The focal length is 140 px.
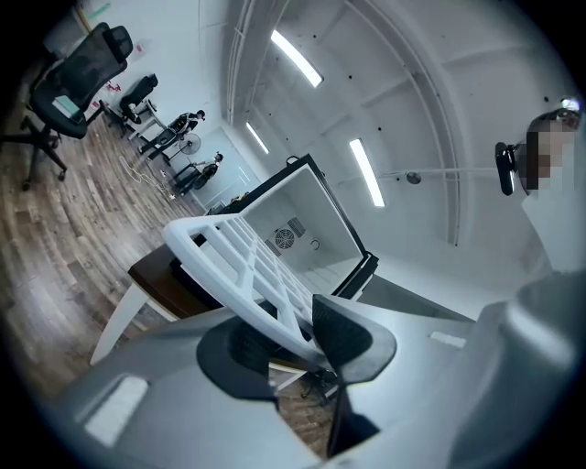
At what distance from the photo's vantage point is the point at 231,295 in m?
0.053

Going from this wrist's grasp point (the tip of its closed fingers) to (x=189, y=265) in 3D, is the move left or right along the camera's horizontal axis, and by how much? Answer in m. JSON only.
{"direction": "left", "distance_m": 0.051}

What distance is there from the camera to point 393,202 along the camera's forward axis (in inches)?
91.28

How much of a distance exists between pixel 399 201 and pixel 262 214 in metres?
2.723

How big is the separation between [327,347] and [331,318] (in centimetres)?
2.5

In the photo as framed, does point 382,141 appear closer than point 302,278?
No

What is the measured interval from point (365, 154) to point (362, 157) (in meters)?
0.082

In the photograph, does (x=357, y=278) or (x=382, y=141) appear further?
(x=382, y=141)

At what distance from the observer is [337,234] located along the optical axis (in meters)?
0.471

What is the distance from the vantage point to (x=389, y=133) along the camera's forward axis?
1.659 meters

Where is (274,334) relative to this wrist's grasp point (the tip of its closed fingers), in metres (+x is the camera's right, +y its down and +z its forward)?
(-0.018, -0.002, -0.051)

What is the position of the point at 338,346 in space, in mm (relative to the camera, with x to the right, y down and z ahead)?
(26, 69, 67)

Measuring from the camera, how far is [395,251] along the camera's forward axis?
2742mm

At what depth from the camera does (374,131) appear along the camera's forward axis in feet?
6.003

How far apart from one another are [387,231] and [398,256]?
0.622 metres

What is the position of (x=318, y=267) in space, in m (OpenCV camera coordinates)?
(0.096, 0.143, 0.552)

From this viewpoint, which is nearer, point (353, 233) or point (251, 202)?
point (251, 202)

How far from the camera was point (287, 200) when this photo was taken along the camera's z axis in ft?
1.767

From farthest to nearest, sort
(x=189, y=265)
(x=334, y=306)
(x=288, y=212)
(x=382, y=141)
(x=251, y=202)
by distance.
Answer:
(x=382, y=141), (x=288, y=212), (x=251, y=202), (x=334, y=306), (x=189, y=265)

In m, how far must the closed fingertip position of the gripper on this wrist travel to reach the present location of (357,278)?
0.375

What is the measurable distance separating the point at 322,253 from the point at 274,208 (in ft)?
0.946

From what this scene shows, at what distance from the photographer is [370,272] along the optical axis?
16.40 inches

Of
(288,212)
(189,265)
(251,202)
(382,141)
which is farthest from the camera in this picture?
(382,141)

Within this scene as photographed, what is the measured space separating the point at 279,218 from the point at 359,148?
6.395 feet

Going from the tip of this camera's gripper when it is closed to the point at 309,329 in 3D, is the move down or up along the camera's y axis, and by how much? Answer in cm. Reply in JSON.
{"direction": "down", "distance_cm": 2.2}

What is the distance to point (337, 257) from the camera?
0.519 m

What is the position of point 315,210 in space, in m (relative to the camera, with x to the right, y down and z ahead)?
(0.071, -0.076, 0.468)
